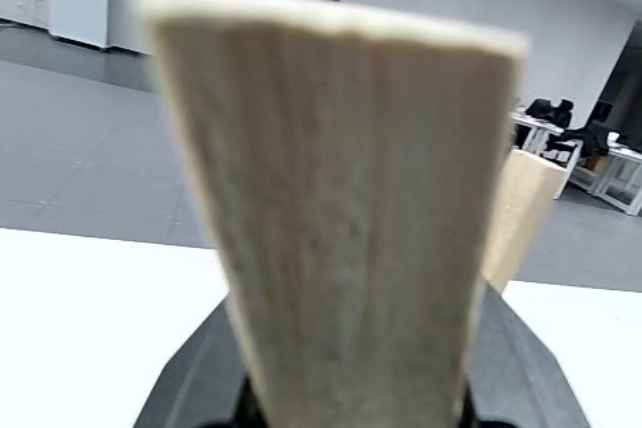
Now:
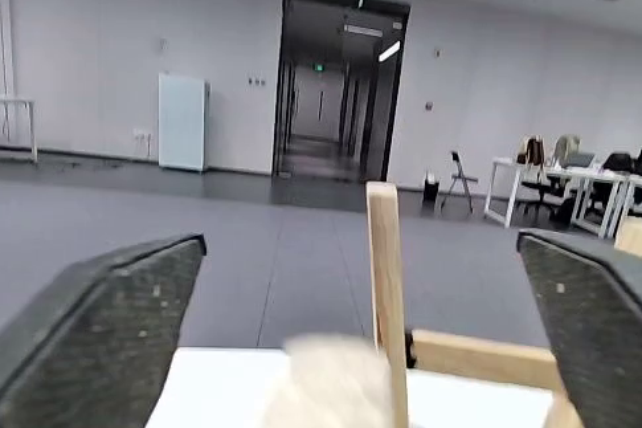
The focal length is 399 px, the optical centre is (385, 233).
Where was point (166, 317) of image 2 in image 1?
on the gripper
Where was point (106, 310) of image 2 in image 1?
on the gripper
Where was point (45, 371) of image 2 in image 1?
on the gripper
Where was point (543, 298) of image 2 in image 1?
moved
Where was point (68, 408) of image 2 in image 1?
on the gripper
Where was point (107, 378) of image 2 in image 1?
on the gripper
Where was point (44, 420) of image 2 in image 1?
on the gripper
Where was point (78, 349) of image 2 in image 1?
on the gripper
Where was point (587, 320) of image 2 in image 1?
on the gripper
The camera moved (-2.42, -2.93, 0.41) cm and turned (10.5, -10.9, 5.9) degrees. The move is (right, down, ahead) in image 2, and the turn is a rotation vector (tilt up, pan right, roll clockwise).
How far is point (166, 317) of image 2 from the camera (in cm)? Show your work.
In image 1: it moves with the camera, so can't triangulate
Depth ≈ 8.2 cm
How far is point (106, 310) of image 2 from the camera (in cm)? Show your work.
In image 1: it moves with the camera, so can't triangulate
Depth ≈ 6.5 cm
